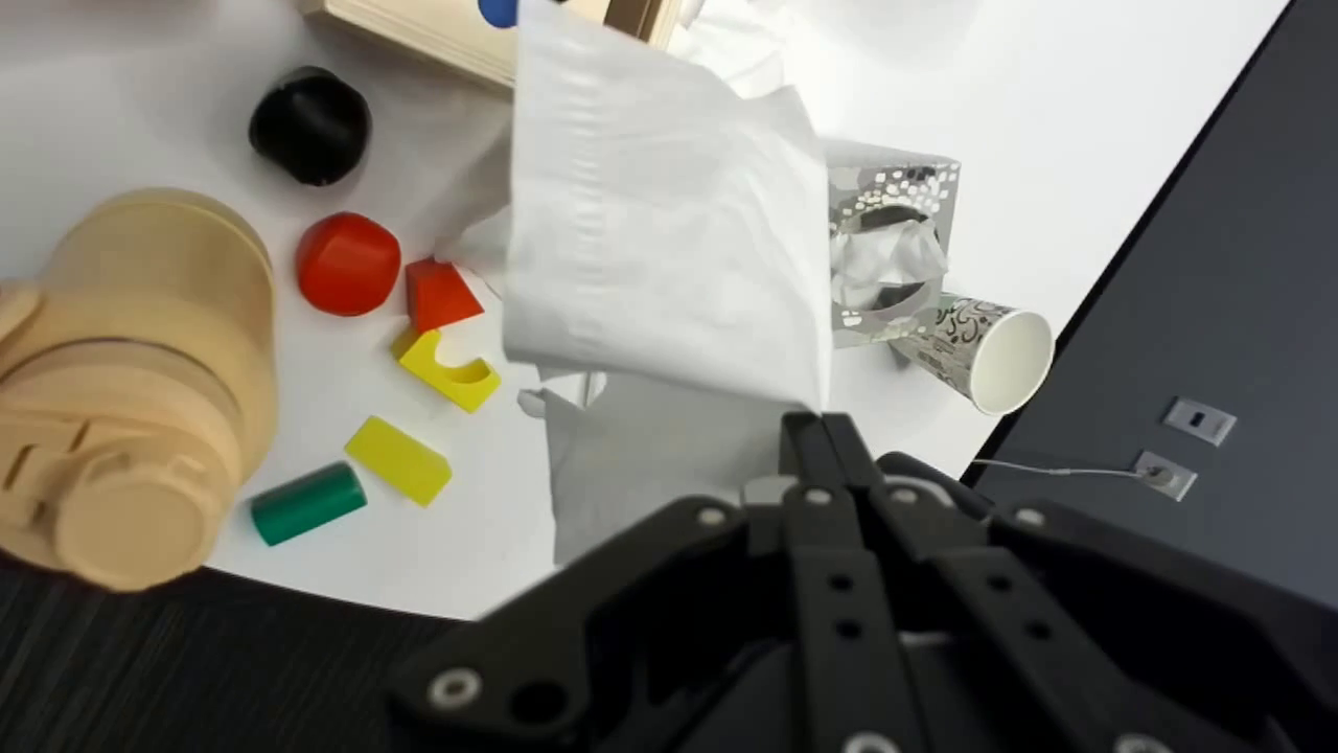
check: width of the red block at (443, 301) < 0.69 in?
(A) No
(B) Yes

A

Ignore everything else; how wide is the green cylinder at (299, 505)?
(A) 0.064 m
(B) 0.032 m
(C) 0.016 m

B

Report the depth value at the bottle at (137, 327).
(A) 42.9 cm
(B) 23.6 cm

B

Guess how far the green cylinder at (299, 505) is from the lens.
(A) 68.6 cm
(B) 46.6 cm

B

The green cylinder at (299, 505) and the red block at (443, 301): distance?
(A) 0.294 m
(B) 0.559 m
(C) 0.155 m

C

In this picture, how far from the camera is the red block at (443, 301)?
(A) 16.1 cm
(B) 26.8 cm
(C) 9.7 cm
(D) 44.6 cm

D

